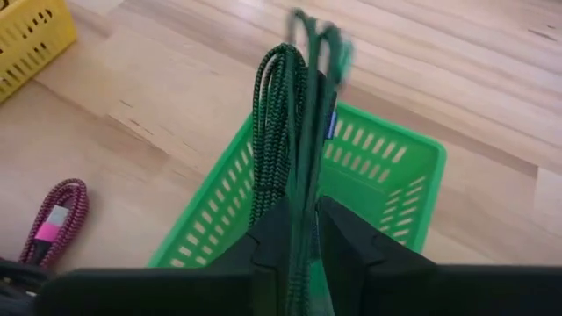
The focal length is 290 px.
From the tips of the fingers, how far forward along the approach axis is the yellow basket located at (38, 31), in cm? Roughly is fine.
16cm
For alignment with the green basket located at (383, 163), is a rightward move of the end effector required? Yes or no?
yes
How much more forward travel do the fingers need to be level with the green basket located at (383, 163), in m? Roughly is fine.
0.08m
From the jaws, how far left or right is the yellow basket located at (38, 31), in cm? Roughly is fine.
21cm to the left
